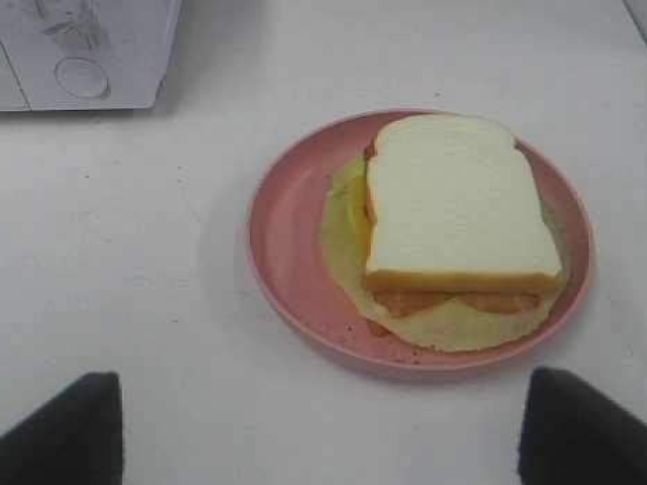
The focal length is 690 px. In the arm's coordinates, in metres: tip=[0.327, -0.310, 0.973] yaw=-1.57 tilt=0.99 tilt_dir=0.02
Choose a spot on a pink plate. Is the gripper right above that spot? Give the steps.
Pink plate: at (296, 281)
Spot straight below the gripper: below the image
Error right in the image ≈ -0.015 m
Error up in the image ≈ 0.186 m
Image right, in the arm's axes = (cos(yaw), sin(yaw)) = (cos(-1.57), sin(-1.57)) = (0.001, -1.000)
Image up, in the arm's axes = (-sin(yaw), cos(yaw)) = (1.000, 0.001)
Move = error right × image right + error up × image up = -0.015 × (0.001, -1.000) + 0.186 × (1.000, 0.001) = (0.186, 0.015) m
New position = tip + move = (0.327, -0.310) + (0.186, 0.015) = (0.513, -0.295) m
Length of the move = √(0.186² + 0.015²) = 0.187 m
Lined up (within 0.02 m)? 0.187 ≥ 0.02, so no
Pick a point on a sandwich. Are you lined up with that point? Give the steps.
Sandwich: at (447, 252)
Spot straight below the gripper: below the image
Error right in the image ≈ 0.070 m
Error up in the image ≈ 0.172 m
Image right, in the arm's axes = (cos(yaw), sin(yaw)) = (cos(-1.57), sin(-1.57)) = (0.001, -1.000)
Image up, in the arm's axes = (-sin(yaw), cos(yaw)) = (1.000, 0.001)
Move = error right × image right + error up × image up = 0.070 × (0.001, -1.000) + 0.172 × (1.000, 0.001) = (0.172, -0.070) m
New position = tip + move = (0.327, -0.310) + (0.172, -0.070) = (0.499, -0.380) m
Length of the move = √(0.172² + (-0.070)²) = 0.186 m
Lined up (within 0.02 m)? 0.186 ≥ 0.02, so no
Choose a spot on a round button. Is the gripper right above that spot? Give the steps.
Round button: at (82, 78)
Spot straight below the gripper: below the image
Error right in the image ≈ -0.169 m
Error up in the image ≈ 0.339 m
Image right, in the arm's axes = (cos(yaw), sin(yaw)) = (cos(-1.57), sin(-1.57)) = (0.001, -1.000)
Image up, in the arm's axes = (-sin(yaw), cos(yaw)) = (1.000, 0.001)
Move = error right × image right + error up × image up = -0.169 × (0.001, -1.000) + 0.339 × (1.000, 0.001) = (0.339, 0.169) m
New position = tip + move = (0.327, -0.310) + (0.339, 0.169) = (0.666, -0.141) m
Length of the move = √(0.339² + 0.169²) = 0.379 m
Lined up (within 0.02 m)? 0.379 ≥ 0.02, so no
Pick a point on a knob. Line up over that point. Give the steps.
Knob: at (52, 2)
Spot straight below the gripper: below the image
Error right in the image ≈ -0.165 m
Error up in the image ≈ 0.327 m
Image right, in the arm's axes = (cos(yaw), sin(yaw)) = (cos(-1.57), sin(-1.57)) = (0.001, -1.000)
Image up, in the arm's axes = (-sin(yaw), cos(yaw)) = (1.000, 0.001)
Move = error right × image right + error up × image up = -0.165 × (0.001, -1.000) + 0.327 × (1.000, 0.001) = (0.327, 0.165) m
New position = tip + move = (0.327, -0.310) + (0.327, 0.165) = (0.654, -0.145) m
Length of the move = √(0.327² + 0.165²) = 0.366 m
Already lined up (within 0.02 m)? 0.366 ≥ 0.02, so no
